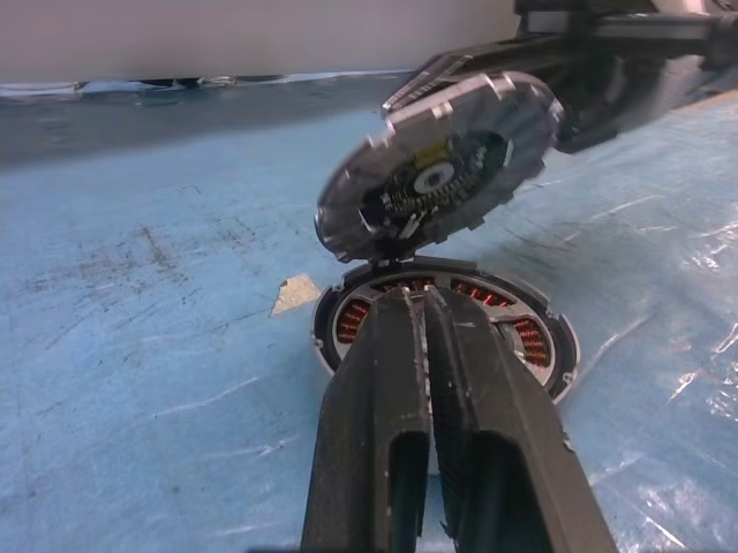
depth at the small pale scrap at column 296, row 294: 9.1 inches
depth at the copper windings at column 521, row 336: 6.6 inches
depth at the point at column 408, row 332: 3.1 inches
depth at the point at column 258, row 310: 8.7 inches
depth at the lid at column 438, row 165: 6.0 inches
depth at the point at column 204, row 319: 8.4 inches
